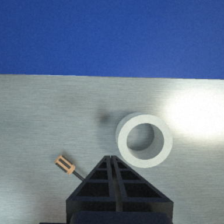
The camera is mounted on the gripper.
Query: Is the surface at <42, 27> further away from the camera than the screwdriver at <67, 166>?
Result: Yep
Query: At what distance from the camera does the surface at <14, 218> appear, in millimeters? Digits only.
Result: 304
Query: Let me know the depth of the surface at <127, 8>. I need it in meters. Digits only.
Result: 0.952
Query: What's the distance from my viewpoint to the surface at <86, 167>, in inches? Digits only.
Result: 12.2
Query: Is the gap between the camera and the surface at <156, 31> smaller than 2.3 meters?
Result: Yep
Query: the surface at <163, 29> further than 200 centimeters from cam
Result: Nope
